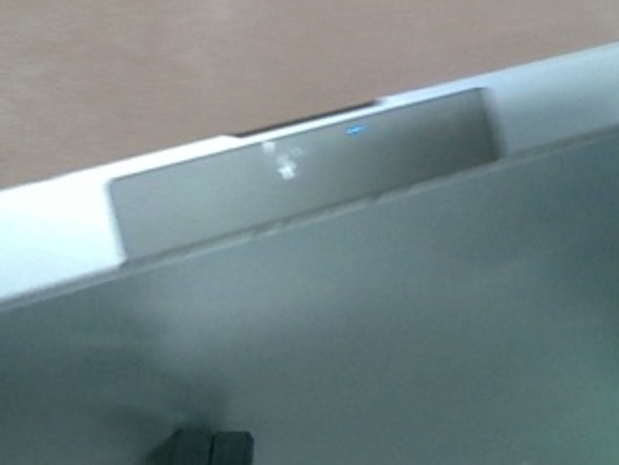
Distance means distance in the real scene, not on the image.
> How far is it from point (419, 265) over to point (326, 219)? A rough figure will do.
about 3 cm
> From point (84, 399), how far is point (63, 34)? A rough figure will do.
about 12 cm
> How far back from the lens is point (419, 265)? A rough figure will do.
about 18 cm
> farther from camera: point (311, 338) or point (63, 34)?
point (63, 34)
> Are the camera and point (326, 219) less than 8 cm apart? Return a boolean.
false
